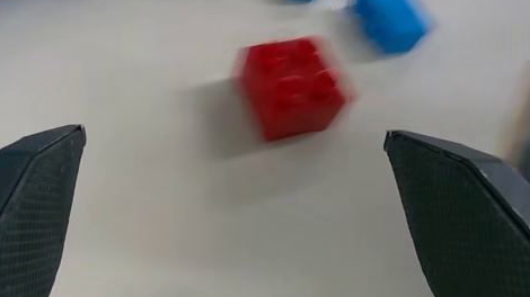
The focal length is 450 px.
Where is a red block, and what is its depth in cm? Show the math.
Location: (293, 93)
Edge pixels: (272, 43), (313, 131)
Apparent span = √((313 − 272)² + (131 − 43)²) = 97 px
Actual span ≈ 3.6 cm
Depth = focal length × actual span ÷ apparent span = 450 × 3.6 ÷ 97 = 16.7 cm
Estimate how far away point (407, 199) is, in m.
0.09
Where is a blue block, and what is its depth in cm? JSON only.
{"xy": [389, 12], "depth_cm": 19.7}
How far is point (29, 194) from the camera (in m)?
0.07
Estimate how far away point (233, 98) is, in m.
0.17
